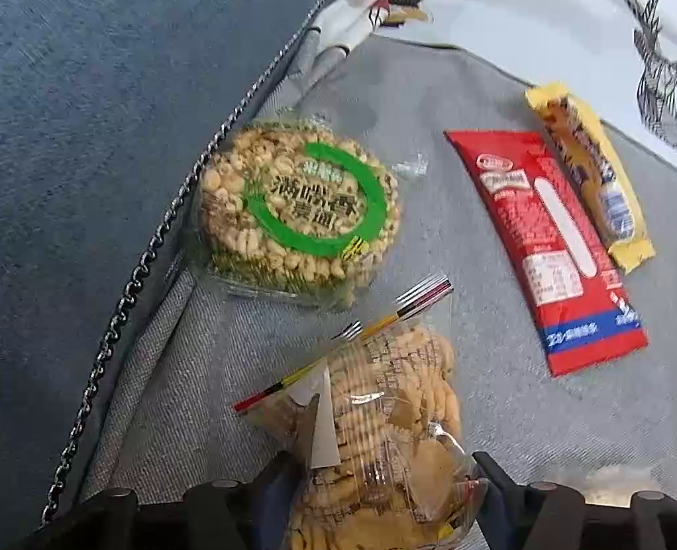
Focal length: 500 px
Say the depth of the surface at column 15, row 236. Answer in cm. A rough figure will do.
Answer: 8 cm
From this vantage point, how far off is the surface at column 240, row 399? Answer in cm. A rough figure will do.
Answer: 17 cm
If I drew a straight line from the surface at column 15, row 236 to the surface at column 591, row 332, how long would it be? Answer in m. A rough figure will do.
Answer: 0.22 m
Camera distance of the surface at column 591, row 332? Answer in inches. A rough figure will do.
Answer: 8 in
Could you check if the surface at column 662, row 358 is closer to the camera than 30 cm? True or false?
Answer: true
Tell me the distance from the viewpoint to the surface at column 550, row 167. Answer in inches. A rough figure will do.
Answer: 10 in
